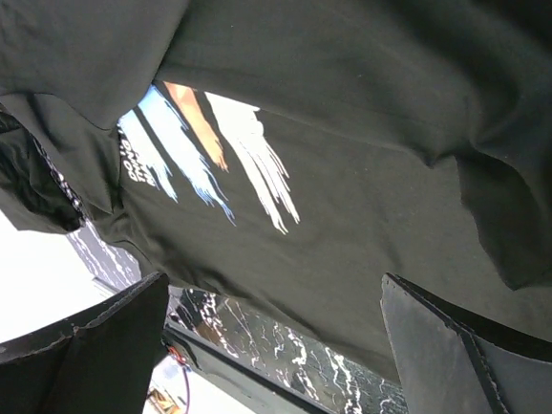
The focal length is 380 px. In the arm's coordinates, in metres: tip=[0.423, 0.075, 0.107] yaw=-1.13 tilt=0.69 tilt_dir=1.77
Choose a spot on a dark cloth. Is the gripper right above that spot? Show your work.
Dark cloth: at (416, 119)
Going straight down, the gripper lands at: (383, 174)
Error right in the picture ≈ 0.011 m
Error up in the picture ≈ 0.036 m
Picture right, in the arm's axes = (cos(yaw), sin(yaw)) = (cos(-1.13), sin(-1.13)) = (0.427, -0.904)
Picture up, in the arm's axes = (-sin(yaw), cos(yaw)) = (0.904, 0.427)
Move = error right × picture right + error up × picture up = 0.011 × (0.427, -0.904) + 0.036 × (0.904, 0.427) = (0.037, 0.005) m
Target = tip + move = (0.423, 0.075) + (0.037, 0.005) = (0.460, 0.080) m
Length of the move = √(0.037² + 0.005²) = 0.037 m
Lined up (within 0.02 m)? 0.037 ≥ 0.02, so no
